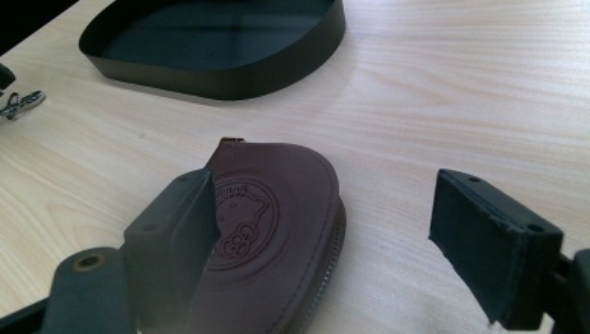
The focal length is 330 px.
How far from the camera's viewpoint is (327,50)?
25.1 cm

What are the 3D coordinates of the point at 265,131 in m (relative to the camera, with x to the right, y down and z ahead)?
(-0.020, -0.024, 0.226)

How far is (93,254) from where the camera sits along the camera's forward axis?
0.066 meters

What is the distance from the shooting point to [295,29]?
0.288 m

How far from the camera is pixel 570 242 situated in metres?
0.137

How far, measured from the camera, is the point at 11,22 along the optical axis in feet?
1.934

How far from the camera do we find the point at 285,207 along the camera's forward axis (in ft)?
0.499

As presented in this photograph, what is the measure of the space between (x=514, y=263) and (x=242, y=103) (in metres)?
0.214

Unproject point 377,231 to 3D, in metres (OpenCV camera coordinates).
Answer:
(0.041, 0.032, 0.163)

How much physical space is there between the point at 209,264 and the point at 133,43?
0.325 m

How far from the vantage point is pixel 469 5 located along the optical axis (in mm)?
249

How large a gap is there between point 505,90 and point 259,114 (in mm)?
156

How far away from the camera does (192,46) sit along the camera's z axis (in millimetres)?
325

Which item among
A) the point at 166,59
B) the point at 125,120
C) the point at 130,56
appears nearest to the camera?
the point at 125,120

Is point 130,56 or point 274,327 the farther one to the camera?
point 130,56

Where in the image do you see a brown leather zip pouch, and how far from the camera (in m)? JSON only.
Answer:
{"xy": [277, 237], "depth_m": 0.143}

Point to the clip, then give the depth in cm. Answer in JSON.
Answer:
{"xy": [20, 103], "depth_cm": 35.8}

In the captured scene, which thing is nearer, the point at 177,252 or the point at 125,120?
the point at 177,252

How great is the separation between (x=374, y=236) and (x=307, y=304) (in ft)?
0.170
